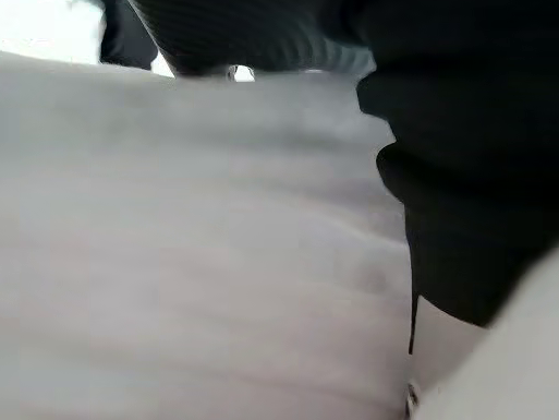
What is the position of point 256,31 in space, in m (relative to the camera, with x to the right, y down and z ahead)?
(-0.006, -0.050, 0.104)

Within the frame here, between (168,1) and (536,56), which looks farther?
(168,1)

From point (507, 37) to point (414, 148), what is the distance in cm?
2.3

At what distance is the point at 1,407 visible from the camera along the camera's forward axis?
101 mm

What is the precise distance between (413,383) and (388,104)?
0.234 ft

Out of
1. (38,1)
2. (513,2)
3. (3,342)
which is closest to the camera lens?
(513,2)

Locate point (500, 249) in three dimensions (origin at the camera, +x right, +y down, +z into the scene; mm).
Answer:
(41, 7, 59)

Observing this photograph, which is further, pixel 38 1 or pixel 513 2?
pixel 38 1

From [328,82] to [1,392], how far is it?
0.465 ft

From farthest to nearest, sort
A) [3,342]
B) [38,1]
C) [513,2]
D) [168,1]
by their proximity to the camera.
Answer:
[38,1]
[168,1]
[3,342]
[513,2]

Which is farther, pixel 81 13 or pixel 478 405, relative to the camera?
pixel 81 13

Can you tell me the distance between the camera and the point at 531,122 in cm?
4.9

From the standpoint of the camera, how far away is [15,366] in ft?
0.353

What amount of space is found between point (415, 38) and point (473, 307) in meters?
0.052

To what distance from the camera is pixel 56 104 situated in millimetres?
146

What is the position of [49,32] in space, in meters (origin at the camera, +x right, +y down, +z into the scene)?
(-0.235, -0.181, 0.396)

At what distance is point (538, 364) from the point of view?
46 mm

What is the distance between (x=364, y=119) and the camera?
0.119 meters

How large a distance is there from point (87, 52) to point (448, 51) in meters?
0.490

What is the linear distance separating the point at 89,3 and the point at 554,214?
1.652ft

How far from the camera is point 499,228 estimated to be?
0.190 feet

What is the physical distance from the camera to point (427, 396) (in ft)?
0.230

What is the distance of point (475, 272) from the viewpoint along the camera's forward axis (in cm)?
6.5
